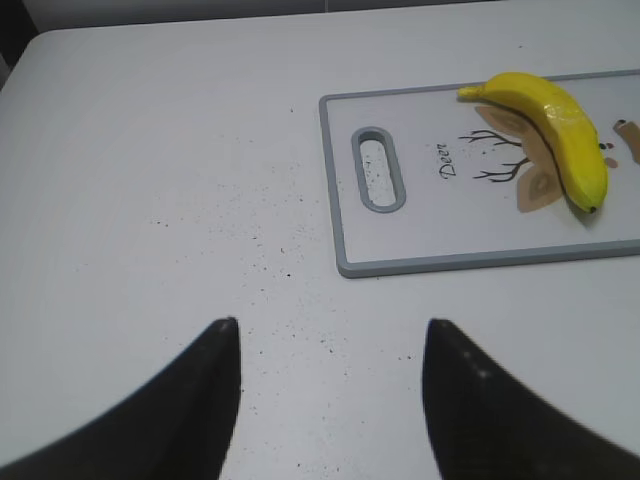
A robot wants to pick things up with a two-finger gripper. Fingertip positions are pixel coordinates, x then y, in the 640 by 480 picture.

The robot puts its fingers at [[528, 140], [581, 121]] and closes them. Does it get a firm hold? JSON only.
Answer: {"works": true}

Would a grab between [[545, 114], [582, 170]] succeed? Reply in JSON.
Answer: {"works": false, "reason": "too_narrow"}

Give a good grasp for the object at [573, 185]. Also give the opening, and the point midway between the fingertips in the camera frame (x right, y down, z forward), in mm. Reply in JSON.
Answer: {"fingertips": [[519, 139], [606, 142]], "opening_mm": 76, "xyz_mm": [218, -78, 450]}

